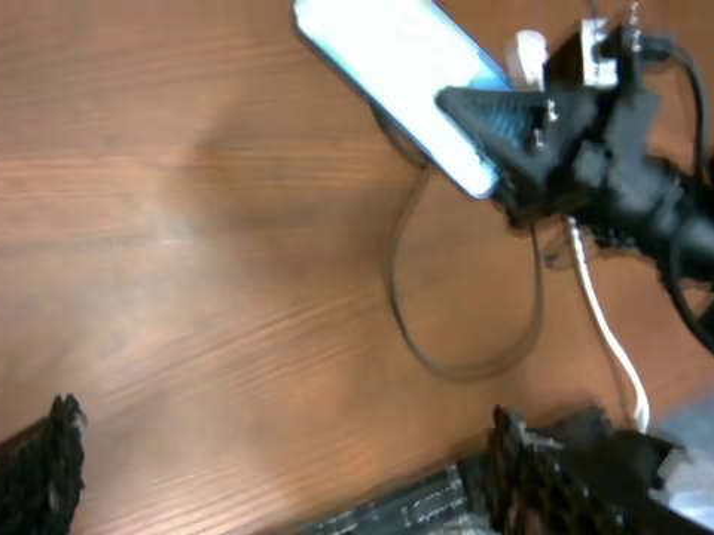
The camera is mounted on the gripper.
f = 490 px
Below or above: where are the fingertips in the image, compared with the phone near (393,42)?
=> below
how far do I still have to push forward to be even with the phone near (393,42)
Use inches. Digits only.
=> 9.9
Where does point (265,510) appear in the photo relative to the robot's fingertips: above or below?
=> below
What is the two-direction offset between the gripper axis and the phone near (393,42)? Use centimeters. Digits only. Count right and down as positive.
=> (6.3, -6.7)
